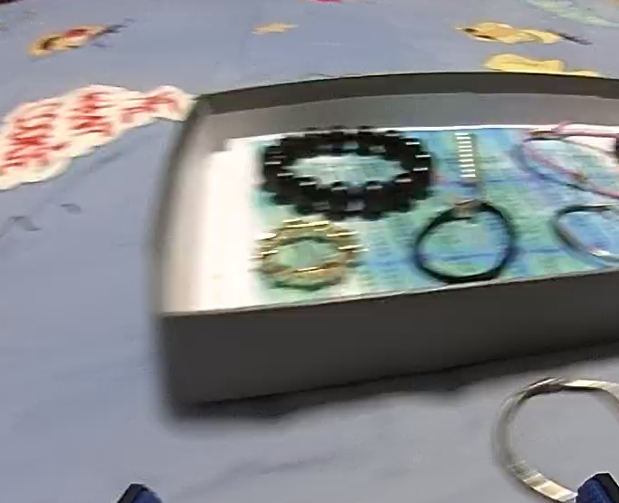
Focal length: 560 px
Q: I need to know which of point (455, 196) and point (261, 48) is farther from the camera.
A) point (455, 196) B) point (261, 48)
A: B
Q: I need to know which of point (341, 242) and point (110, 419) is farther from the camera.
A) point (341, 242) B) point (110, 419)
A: A
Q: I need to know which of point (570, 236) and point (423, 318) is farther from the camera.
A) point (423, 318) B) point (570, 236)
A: B
